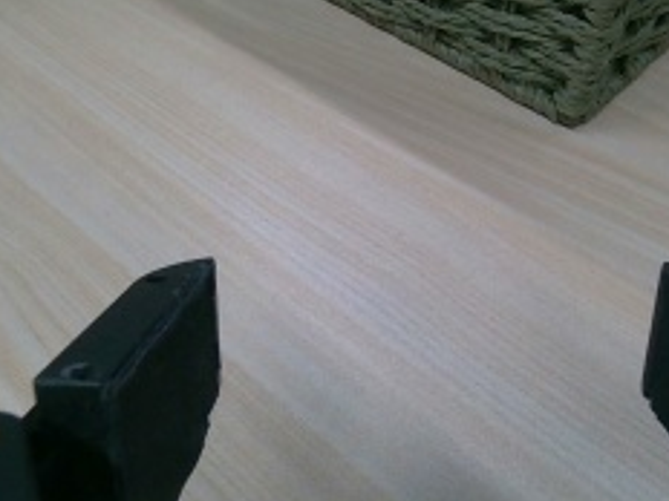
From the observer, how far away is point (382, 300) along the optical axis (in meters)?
0.163

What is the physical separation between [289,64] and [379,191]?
0.069m

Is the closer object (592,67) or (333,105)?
(592,67)

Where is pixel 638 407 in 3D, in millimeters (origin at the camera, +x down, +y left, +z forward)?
(36, -71, 141)

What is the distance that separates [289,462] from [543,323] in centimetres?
7.1

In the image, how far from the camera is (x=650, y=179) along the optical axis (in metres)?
0.182

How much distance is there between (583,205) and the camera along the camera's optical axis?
0.584ft

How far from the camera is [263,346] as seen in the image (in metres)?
0.158

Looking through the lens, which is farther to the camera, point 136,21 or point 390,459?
point 136,21

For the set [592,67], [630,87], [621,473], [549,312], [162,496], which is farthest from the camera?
[630,87]

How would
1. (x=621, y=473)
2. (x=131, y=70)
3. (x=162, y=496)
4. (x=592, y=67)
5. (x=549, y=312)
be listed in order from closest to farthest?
1. (x=162, y=496)
2. (x=621, y=473)
3. (x=549, y=312)
4. (x=592, y=67)
5. (x=131, y=70)

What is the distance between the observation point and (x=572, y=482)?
13.3cm

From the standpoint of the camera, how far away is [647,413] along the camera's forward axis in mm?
140

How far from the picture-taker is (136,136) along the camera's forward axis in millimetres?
207

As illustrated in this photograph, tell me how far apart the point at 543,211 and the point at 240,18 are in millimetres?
141

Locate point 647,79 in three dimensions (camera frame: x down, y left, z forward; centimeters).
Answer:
(-5.9, -10.8, 21.0)

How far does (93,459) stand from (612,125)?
0.602 ft

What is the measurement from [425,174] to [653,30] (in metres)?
0.091

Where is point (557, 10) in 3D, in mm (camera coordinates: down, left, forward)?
(-69, -64, 176)

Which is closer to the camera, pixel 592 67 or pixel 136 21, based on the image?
pixel 592 67

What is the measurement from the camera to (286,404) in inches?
5.83

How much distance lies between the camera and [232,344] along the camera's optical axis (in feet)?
0.521

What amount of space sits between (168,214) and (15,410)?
65mm
